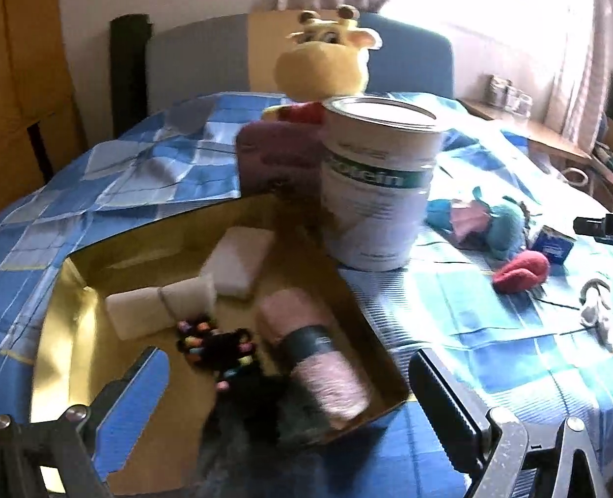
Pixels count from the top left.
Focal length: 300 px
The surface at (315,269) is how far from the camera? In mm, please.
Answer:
About 285 mm
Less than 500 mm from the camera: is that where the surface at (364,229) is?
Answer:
Yes
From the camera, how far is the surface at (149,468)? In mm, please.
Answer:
About 159 mm
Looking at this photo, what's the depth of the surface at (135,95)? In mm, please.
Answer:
About 906 mm
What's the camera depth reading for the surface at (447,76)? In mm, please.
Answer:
About 905 mm
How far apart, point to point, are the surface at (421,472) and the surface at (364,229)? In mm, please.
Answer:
About 226 mm
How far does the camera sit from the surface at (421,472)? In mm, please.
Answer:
About 160 mm
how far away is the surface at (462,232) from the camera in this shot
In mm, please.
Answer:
About 367 mm
